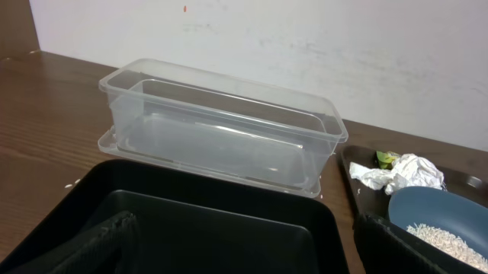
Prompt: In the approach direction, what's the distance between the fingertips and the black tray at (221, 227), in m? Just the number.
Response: 0.136

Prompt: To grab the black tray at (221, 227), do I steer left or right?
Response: left

